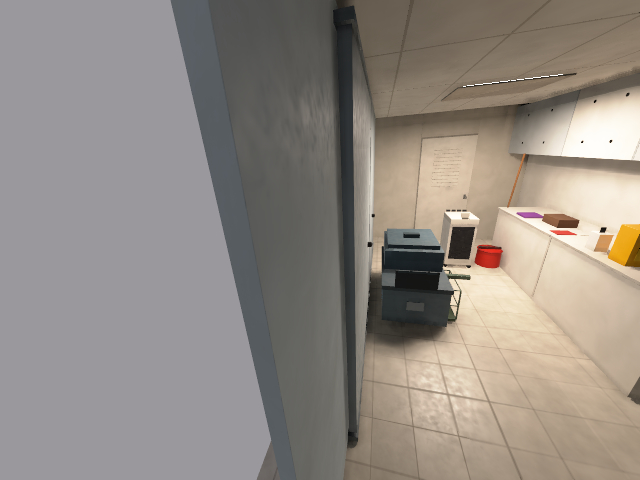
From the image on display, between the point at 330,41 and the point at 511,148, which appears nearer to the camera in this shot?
the point at 330,41

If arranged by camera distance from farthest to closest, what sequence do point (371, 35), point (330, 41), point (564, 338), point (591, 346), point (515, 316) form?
point (515, 316)
point (564, 338)
point (591, 346)
point (371, 35)
point (330, 41)

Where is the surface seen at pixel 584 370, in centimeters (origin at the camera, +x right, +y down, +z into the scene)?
(255.7, 126.1, 223.5)

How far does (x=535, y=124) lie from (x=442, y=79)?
2834mm

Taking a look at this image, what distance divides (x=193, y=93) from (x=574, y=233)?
13.797ft

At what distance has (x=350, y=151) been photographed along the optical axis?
1.07 meters

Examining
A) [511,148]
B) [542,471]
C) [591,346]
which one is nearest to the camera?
[542,471]

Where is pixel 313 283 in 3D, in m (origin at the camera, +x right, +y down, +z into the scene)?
(-0.020, 0.135, 0.719)

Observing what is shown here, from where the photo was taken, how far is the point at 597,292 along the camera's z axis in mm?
2283

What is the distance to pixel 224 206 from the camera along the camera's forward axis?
1.158 feet

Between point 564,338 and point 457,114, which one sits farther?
point 457,114

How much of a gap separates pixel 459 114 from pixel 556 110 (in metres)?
1.52

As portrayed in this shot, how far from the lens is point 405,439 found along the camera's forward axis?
5.932 feet

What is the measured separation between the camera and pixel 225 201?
0.35 m

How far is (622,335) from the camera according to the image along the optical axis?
6.692 ft

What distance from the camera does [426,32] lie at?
1247mm

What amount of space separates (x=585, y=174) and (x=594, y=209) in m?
0.54

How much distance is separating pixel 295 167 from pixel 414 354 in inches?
105.47

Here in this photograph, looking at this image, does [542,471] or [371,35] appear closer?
[371,35]

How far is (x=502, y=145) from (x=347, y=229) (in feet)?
16.89

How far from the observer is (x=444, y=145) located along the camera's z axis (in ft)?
15.63

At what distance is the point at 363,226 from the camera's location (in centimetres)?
191.3

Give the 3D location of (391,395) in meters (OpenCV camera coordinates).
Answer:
(0.659, 1.434, 2.133)
